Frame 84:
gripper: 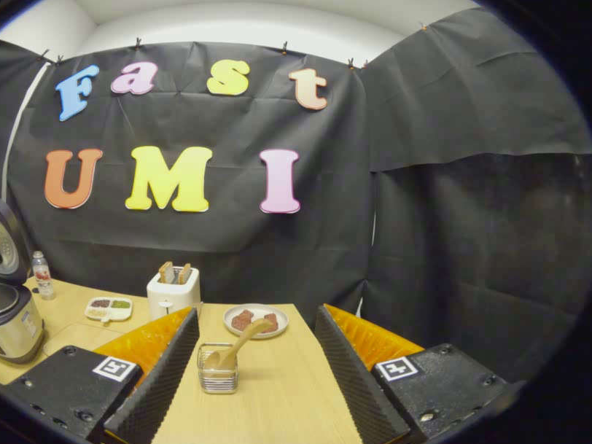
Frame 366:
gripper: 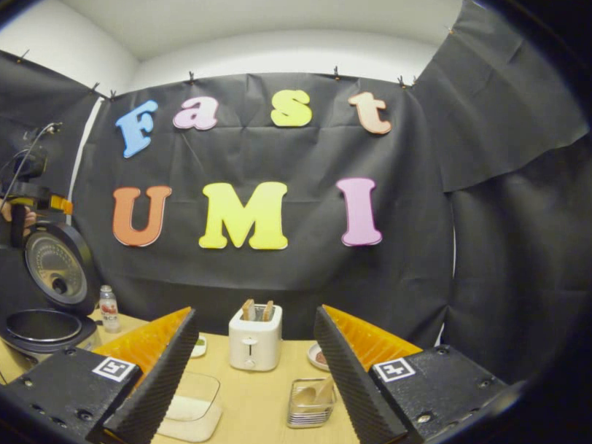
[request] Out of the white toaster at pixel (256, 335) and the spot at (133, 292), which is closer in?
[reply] white toaster at pixel (256, 335)
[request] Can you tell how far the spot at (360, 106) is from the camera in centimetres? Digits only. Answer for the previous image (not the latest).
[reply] 108.0
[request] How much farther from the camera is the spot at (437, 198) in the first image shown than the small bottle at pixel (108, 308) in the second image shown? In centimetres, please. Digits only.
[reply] 21.8
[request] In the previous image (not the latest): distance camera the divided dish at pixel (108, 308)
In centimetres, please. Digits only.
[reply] 52.8
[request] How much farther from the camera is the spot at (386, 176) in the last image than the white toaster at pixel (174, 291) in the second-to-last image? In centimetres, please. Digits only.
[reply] 42.6
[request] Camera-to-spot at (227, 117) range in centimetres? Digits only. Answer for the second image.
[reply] 98.6
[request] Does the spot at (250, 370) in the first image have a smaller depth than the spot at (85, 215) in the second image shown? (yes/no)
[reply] yes
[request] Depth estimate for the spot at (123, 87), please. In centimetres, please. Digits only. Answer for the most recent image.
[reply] 125.2
